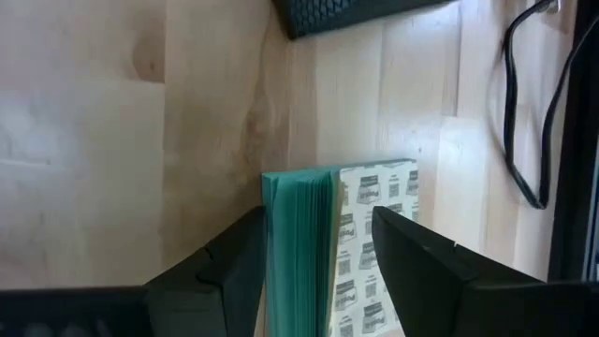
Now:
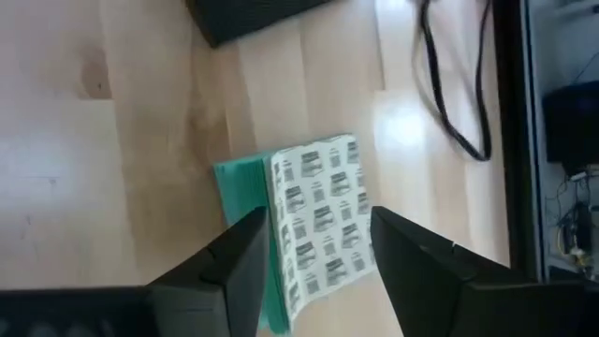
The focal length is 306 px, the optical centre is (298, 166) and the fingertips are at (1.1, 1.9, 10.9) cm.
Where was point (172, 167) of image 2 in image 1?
[220, 175]
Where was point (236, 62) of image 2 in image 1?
[311, 61]
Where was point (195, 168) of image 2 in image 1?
[246, 181]
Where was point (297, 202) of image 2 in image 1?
[347, 232]
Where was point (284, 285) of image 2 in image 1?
[327, 330]
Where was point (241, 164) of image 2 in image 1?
[296, 179]
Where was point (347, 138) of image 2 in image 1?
[410, 165]
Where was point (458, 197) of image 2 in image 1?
[506, 243]
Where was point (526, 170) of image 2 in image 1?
[581, 222]
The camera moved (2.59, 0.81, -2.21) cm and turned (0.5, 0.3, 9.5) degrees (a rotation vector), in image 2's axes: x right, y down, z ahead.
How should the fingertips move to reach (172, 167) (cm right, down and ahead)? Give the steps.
Match in image 1: (220, 175)
Lens distortion: small
Without the rotation = (220, 175) rotated by (-0.5, -0.3, -9.5) degrees = (221, 191)
Parallax in x = 221 - 172 = 49 px
Pixels from centre = 221 - 298 = -77 px
Depth = (focal length * move right - pixels from centre * move ahead) / parallax = (306 * 2.59 - (-77) * (-2.21)) / 49 = (792.54 - 170.17) / 49 = 622.37 / 49 = 12.7 cm
Right of the camera = (x - centre x) * depth / focal length = (172 - 298) * 12.7 / 306 = -5.2 cm
Down from the camera = (y - centre y) * depth / focal length = (167 - 166) * 12.7 / 306 = 0.0 cm
Offset = (right, down, depth) - fingertips = (-5.2, 0.0, 12.7) - (1.1, 1.9, 10.9) = (-6.3, -1.9, 1.8) cm
Would the fingertips close on that exact spot? no
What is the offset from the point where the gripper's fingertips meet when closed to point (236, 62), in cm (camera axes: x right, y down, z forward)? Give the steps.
Match in image 1: (311, 61)
Lens distortion: small
Without the rotation = (311, 61) rotated by (-0.5, -0.3, -9.5) degrees = (292, 63)
Parallax in x = 292 - 236 = 56 px
Pixels from centre = 292 - 298 = -6 px
Depth = (focal length * move right - pixels from centre * move ahead) / parallax = (306 * 2.59 - (-6) * (-2.21)) / 56 = (792.54 - 13.26) / 56 = 779.28 / 56 = 13.9 cm
Right of the camera = (x - centre x) * depth / focal length = (236 - 298) * 13.9 / 306 = -2.8 cm
Down from the camera = (y - centre y) * depth / focal length = (62 - 166) * 13.9 / 306 = -4.7 cm
Offset = (right, down, depth) - fingertips = (-2.8, -4.7, 13.9) - (1.1, 1.9, 10.9) = (-3.9, -6.6, 3.0) cm
Would the fingertips close on that exact spot? no
